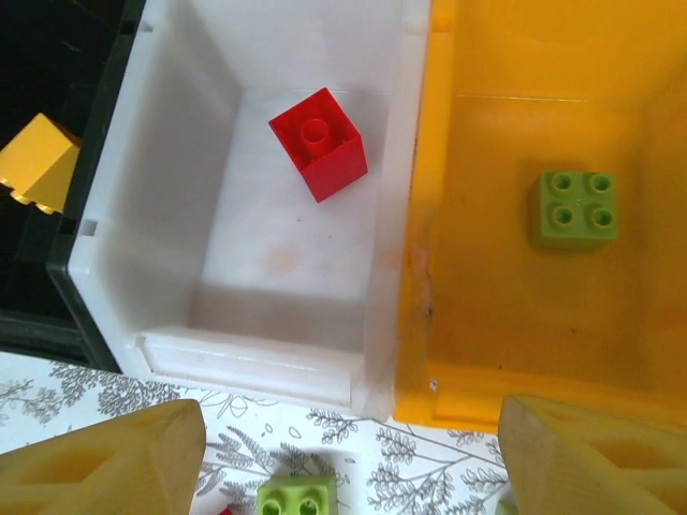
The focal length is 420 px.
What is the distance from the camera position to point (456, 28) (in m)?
0.15

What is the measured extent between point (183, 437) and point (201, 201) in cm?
15.3

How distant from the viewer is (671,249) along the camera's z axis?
178 mm

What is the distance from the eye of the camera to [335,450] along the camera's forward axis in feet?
0.65

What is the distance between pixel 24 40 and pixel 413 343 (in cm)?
26.3

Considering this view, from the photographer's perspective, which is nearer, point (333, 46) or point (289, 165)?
point (333, 46)

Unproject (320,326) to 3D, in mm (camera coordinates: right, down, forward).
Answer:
(-13, 35, 210)

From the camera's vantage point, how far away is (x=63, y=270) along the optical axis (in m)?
0.15

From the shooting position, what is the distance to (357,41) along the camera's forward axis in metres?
0.20

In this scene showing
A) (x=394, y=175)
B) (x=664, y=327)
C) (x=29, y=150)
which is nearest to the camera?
(x=394, y=175)

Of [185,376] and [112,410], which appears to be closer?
[185,376]

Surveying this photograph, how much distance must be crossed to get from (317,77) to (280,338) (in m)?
0.14

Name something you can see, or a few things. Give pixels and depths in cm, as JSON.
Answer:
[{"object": "two-stud green brick", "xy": [295, 496], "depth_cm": 17.7}]

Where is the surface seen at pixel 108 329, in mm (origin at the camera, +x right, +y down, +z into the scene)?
(-96, 29, 168)

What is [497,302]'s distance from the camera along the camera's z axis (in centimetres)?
19.9

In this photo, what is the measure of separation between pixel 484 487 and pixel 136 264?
7.00 inches

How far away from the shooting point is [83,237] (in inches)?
6.06

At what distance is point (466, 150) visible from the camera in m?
0.22
